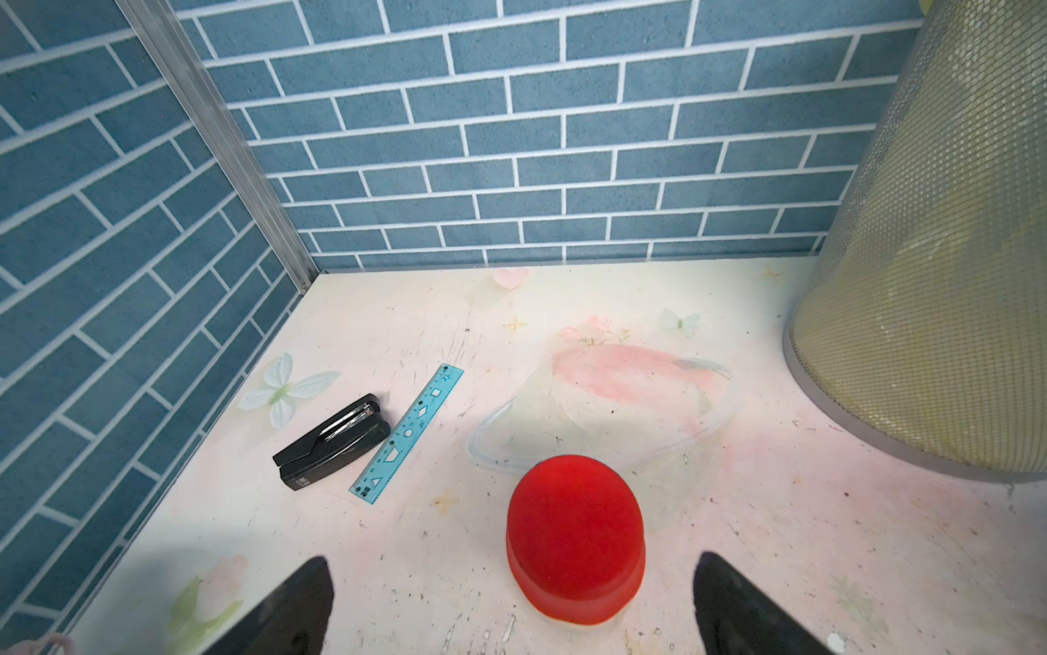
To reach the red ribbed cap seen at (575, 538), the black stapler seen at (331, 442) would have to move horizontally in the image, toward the right.
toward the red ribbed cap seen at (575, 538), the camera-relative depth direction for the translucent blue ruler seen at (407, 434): closer
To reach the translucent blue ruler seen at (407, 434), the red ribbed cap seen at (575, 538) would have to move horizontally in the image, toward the left.
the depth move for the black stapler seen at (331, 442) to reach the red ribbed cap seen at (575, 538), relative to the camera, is closer
